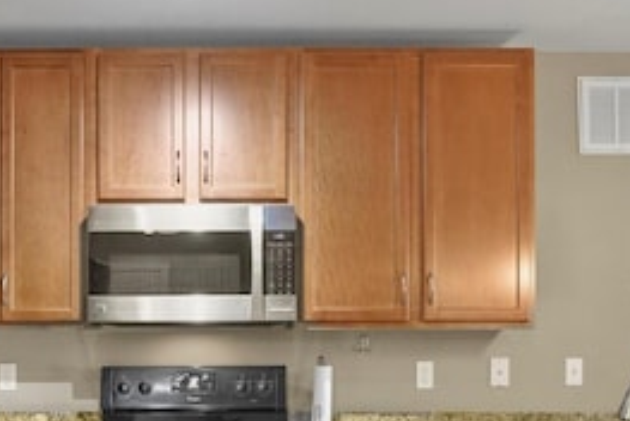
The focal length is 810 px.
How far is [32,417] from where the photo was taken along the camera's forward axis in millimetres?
3075

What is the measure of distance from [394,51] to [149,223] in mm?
1119

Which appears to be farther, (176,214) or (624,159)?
(624,159)

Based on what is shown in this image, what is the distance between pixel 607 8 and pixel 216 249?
1.63 meters

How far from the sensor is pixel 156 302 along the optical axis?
2.91m

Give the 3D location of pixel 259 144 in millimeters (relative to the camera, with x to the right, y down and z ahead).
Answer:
(-217, -239, 3089)

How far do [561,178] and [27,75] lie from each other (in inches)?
86.8

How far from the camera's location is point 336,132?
3142 millimetres

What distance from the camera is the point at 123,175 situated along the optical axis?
9.84 feet

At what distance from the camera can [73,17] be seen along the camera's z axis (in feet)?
9.65

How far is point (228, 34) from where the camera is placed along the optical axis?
318cm

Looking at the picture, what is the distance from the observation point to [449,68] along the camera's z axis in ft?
10.6

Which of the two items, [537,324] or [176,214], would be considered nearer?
[176,214]

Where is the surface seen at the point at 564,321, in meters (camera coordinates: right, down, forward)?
(1.02, 0.48, 3.54)

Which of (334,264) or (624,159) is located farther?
(624,159)

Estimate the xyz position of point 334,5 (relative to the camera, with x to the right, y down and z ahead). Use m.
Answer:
(0.05, -0.70, 2.97)

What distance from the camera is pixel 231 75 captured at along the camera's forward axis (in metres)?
3.10

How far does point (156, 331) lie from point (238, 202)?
0.67m

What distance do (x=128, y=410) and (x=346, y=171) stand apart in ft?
4.18

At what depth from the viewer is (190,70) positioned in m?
3.08

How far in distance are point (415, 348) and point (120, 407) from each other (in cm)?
124
